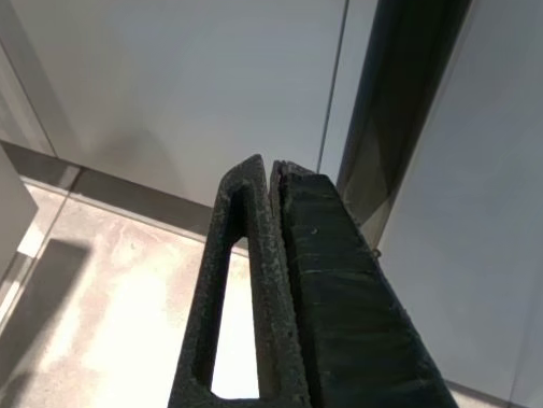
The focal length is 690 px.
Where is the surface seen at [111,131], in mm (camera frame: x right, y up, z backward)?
(-171, 76, -720)

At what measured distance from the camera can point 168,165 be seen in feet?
2.469

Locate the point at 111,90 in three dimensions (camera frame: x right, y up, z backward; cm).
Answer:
(-15.4, 10.7, -64.8)

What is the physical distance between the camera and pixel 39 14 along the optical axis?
57.2cm

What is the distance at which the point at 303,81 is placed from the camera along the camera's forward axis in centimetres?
54.7

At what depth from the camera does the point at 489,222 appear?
1.603ft

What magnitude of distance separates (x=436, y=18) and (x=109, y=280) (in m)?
0.578

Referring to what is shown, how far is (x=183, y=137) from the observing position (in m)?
0.683

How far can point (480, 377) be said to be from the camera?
77.8 centimetres

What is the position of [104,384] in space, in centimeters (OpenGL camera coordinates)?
(-19.9, -21.4, -80.0)

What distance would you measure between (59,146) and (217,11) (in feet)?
1.198

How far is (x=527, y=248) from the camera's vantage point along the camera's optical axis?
500mm

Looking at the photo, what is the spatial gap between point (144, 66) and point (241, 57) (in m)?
0.101

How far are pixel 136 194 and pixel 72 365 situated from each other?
0.772 ft

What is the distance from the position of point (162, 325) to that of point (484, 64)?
1.885 ft

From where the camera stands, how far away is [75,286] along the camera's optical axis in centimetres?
85.2

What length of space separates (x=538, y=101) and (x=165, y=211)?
23.59 inches

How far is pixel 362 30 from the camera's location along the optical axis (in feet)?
1.603
